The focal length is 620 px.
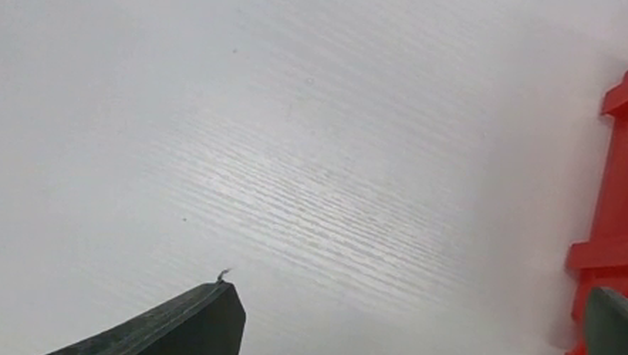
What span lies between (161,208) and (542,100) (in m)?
0.206

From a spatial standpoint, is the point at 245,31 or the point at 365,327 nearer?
the point at 365,327

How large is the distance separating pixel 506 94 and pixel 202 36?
16.0 centimetres

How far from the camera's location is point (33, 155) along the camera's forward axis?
31.6cm

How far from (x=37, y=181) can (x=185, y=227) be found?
69mm

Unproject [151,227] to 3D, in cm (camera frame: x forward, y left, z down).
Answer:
(31.1, 7.6, 2.5)

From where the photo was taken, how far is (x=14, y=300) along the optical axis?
304mm

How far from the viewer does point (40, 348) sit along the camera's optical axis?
0.300 meters

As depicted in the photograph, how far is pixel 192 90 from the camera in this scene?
1.064 feet

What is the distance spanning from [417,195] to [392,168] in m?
0.019

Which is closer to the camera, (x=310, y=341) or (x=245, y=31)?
(x=310, y=341)

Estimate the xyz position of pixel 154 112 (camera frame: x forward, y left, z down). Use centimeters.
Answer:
(32.1, 7.5, -3.1)

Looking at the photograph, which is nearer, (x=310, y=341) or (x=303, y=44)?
(x=310, y=341)

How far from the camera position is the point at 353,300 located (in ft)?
1.007

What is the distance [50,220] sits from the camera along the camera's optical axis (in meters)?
0.311

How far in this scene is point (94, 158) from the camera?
31.7cm

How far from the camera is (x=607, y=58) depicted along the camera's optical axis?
33.5cm

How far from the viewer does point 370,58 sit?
33.0 cm

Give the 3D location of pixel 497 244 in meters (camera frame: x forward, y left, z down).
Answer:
(0.314, -0.097, 0.035)

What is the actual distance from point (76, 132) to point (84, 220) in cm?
4.2

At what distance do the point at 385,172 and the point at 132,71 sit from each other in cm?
13.2
